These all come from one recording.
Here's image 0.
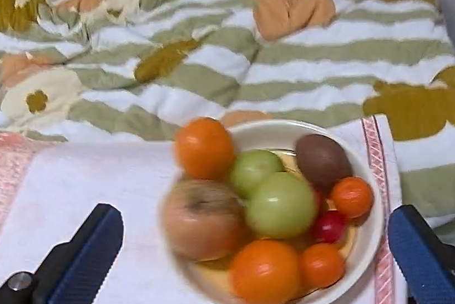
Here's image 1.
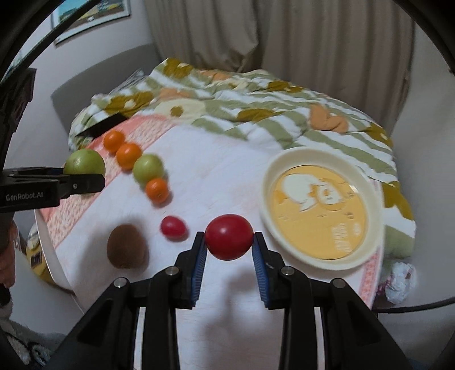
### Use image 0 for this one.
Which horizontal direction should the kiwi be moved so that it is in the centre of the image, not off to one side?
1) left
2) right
1

